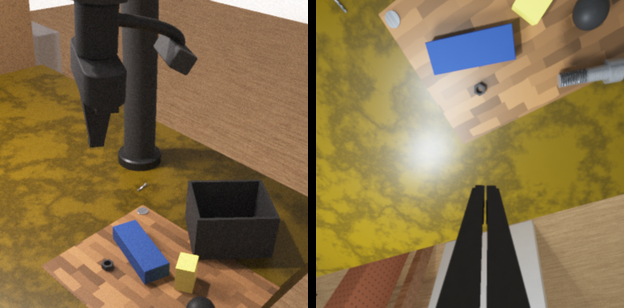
How far does the block at [531, 3] lie from the point of view of this shot?
A. 75 millimeters
B. 226 millimeters
C. 130 millimeters
D. 393 millimeters
Answer: B
Looking at this photo, what's the depth of the bolt at [603, 73]?
A. 414 millimeters
B. 263 millimeters
Answer: B
Who is nearer to the camera, the coin at [392, 19] or the spot at [317, 146]?
A. the spot at [317, 146]
B. the coin at [392, 19]
Answer: B
So how far away from us is the nut at [478, 92] in this picture?
A. 318 millimeters
B. 213 millimeters
Answer: A
How far would I have to move to get from the nut at [478, 92] to the coin at [392, 19] in a straight line?
A. 78 millimeters
B. 149 millimeters
Answer: B
Could you check if the ball at [590, 10] is closer to the camera than 100 millimeters?
A. No
B. Yes
Answer: A
